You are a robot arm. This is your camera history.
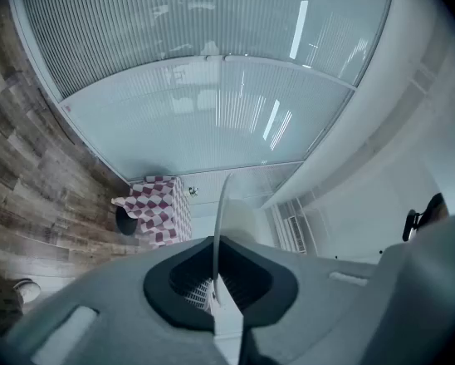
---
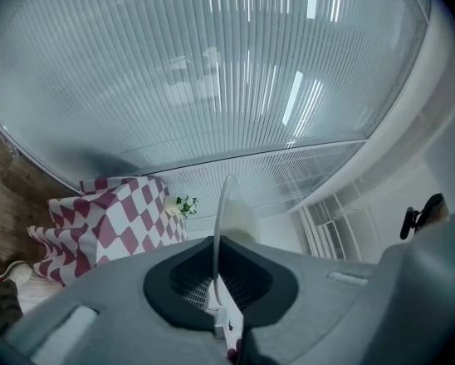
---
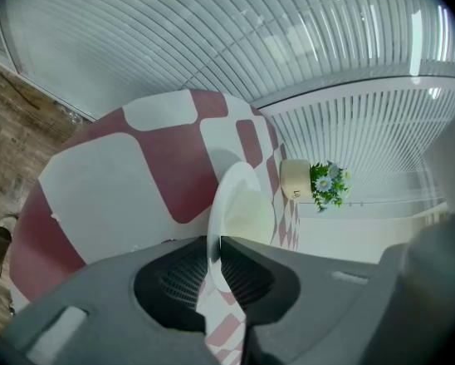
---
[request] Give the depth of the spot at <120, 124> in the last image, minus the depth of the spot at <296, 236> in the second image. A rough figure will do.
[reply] -2.60 m
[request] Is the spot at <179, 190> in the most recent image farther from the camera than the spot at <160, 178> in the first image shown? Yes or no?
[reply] No
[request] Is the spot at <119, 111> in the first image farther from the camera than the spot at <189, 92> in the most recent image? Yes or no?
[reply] Yes
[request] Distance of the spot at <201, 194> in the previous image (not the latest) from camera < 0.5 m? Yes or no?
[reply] No
